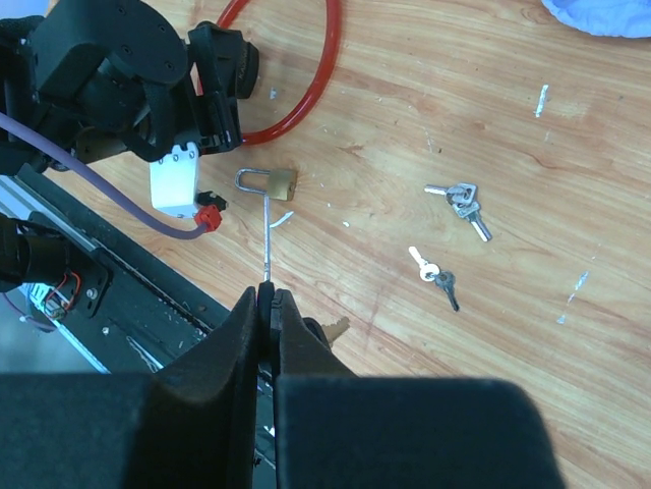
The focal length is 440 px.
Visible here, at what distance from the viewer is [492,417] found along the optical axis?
0.03 meters

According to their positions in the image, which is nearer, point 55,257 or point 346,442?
point 346,442

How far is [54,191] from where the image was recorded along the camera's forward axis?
60.6 centimetres

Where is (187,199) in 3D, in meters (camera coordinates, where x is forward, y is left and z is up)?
(0.376, 0.122, 0.040)

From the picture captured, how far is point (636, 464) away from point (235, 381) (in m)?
0.35

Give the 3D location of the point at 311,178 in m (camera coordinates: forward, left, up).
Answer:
(0.434, 0.015, 0.065)

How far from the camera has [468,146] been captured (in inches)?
14.87

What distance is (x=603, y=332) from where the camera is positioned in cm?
32.9

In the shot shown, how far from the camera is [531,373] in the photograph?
345mm

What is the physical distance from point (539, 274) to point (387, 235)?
0.12 metres

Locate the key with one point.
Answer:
[335, 330]

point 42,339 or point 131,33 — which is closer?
point 131,33

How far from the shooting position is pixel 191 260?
487 millimetres

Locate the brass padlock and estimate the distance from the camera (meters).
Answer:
(281, 184), 0.432 meters

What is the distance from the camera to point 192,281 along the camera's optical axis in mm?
483

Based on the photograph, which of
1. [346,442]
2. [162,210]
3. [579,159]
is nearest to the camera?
[346,442]

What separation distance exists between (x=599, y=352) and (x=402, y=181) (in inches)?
7.76

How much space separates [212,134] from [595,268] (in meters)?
0.31

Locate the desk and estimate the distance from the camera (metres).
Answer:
[573,152], 0.347 metres

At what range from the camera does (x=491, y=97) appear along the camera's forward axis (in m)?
0.37
